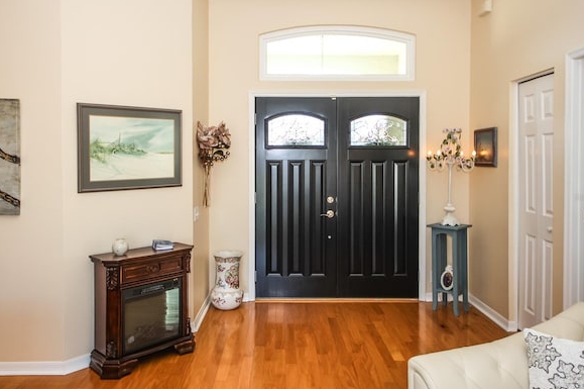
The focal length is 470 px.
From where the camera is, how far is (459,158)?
4.64 m

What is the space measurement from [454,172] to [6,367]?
4.21 metres

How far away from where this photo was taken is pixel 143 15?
3.59m

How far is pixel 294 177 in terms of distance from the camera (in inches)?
192

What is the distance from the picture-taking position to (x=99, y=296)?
3.25 m

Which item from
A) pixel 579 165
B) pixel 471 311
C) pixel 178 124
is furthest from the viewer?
pixel 471 311

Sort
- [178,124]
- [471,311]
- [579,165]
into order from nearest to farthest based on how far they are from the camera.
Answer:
1. [579,165]
2. [178,124]
3. [471,311]

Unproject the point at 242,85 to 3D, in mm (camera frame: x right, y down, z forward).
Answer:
(-502, -1106, 4822)

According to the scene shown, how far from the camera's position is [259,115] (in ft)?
15.9

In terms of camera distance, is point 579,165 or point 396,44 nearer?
point 579,165

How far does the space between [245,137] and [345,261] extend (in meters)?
1.63

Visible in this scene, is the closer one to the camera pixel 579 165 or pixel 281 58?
pixel 579 165

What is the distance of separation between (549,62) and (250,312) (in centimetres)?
326

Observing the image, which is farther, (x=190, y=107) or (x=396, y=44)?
(x=396, y=44)

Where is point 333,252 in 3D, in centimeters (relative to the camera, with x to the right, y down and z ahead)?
(43, 60, 492)

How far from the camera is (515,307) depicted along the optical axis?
4007 millimetres

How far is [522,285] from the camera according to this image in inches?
155

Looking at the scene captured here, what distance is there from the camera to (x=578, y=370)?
5.44 ft

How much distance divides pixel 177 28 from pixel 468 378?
326cm

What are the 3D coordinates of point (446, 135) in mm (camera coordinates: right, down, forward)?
(1576, -597, 4866)

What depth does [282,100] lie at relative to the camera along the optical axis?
4.84 m

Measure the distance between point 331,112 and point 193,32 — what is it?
162 cm

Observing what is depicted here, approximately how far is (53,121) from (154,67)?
0.89 m
